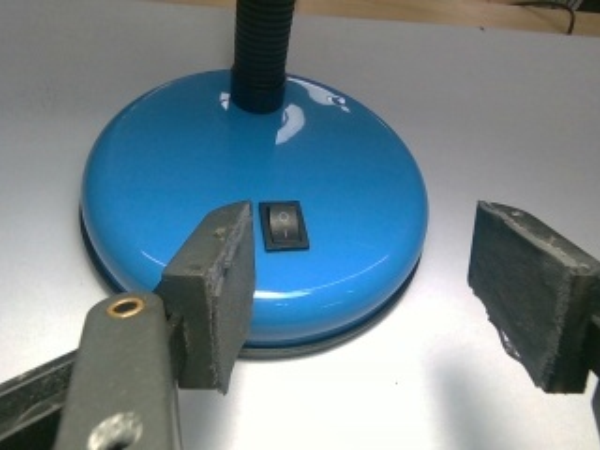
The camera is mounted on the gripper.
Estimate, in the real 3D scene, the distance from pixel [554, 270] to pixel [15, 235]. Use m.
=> 0.172 m
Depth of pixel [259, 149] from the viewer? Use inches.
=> 6.6 in
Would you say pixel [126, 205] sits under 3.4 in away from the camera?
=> no
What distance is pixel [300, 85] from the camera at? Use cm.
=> 19.8 cm
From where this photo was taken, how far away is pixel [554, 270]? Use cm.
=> 7.1 cm
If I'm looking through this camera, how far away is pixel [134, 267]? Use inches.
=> 5.2 in
